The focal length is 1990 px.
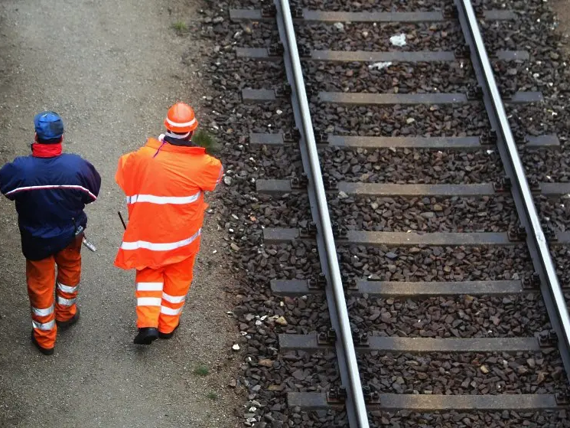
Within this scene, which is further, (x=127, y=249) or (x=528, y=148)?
(x=528, y=148)

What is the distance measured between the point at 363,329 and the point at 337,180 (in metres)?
2.26

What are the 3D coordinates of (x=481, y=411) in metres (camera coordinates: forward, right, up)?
(14.36, 1.42, -1.43)

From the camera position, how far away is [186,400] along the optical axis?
14.1 metres

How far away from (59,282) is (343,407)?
2.28 metres

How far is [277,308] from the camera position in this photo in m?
15.3

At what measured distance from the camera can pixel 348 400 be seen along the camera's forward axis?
14023 millimetres

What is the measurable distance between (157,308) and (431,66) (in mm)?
5610

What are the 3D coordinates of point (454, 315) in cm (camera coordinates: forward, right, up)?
(1544, 132, -79)

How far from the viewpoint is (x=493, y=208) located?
1686 centimetres

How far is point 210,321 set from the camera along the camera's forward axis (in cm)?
1515

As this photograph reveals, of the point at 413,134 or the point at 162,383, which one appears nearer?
the point at 162,383

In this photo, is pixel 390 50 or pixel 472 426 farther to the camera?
pixel 390 50

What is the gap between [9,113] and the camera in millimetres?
17427

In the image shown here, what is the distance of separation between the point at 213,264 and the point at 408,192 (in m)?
2.02

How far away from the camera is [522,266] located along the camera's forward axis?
16105 millimetres

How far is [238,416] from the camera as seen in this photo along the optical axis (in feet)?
45.9

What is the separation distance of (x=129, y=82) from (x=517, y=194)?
3.89 m

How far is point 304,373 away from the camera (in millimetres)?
14453

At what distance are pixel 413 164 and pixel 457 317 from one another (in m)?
2.40

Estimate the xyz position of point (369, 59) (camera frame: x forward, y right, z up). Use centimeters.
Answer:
(1905, 81, 148)
